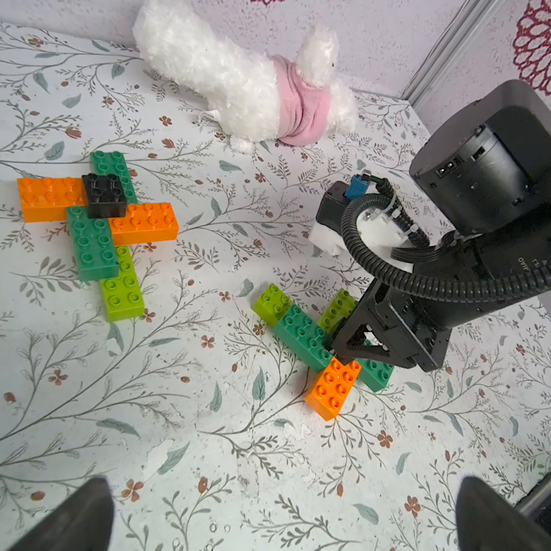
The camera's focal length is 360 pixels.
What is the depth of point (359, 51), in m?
0.720
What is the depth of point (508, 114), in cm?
17.9
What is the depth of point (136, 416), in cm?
30.0
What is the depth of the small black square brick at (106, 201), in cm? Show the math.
True size ≈ 3.8 cm
Edges: (102, 174), (109, 217)
Size in pixels = √((109 - 102)² + (217 - 174)²) = 44 px
Depth = focal length × true size / size in pixels = 360 × 3.8 / 44 = 31.1 cm
